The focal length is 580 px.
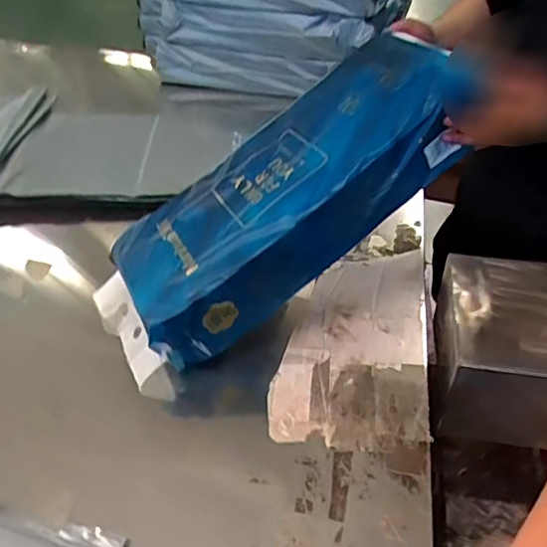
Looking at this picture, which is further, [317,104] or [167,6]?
[167,6]

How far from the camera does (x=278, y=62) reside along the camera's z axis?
136.9cm

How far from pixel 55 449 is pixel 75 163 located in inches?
32.76

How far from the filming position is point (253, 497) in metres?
0.663

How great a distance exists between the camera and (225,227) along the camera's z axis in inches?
30.79

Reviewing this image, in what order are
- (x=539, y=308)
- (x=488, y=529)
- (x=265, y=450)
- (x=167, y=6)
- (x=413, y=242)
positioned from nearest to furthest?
(x=265, y=450)
(x=539, y=308)
(x=488, y=529)
(x=413, y=242)
(x=167, y=6)

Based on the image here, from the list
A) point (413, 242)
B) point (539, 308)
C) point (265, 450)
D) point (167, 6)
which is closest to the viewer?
point (265, 450)

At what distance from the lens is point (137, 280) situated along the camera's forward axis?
2.496 ft

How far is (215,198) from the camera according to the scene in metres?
0.815

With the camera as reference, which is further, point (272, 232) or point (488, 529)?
point (488, 529)

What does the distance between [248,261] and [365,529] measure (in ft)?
1.114

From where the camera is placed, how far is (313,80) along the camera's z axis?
1400mm

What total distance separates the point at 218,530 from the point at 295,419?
16.8 cm

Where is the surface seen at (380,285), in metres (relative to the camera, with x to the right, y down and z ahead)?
(0.182, 0.021, 0.991)

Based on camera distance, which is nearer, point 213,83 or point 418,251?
point 418,251

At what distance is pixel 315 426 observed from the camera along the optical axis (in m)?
0.734

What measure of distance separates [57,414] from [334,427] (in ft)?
1.147

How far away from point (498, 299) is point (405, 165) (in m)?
0.232

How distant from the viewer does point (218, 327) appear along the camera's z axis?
764 mm

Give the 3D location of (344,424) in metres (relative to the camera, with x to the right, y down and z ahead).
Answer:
(0.090, 0.191, 0.736)

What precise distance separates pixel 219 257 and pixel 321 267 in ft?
0.522

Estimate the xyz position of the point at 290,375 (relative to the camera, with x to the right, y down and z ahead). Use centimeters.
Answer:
(2.4, 14.0, 79.8)

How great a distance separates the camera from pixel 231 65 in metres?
1.406
